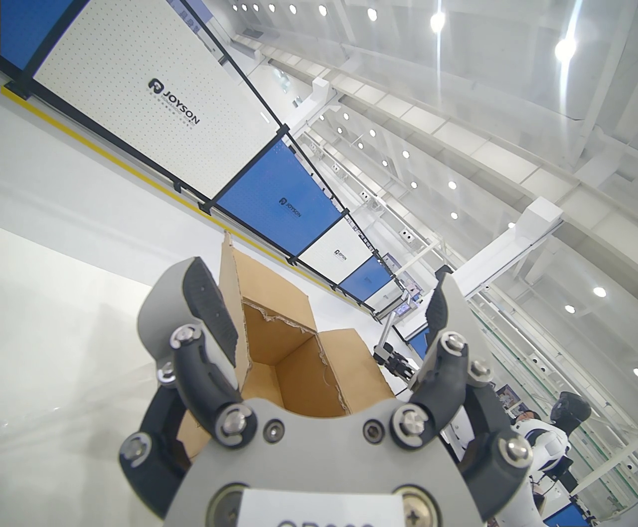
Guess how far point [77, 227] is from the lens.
Approximately 109.9 centimeters.
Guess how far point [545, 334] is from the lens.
Approximately 790.5 centimeters.
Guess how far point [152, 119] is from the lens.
Approximately 171.2 centimeters.
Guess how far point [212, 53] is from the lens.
Approximately 160.6 centimeters.
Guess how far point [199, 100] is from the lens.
Approximately 176.9 centimeters.
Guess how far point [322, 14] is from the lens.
Approximately 776.7 centimeters.
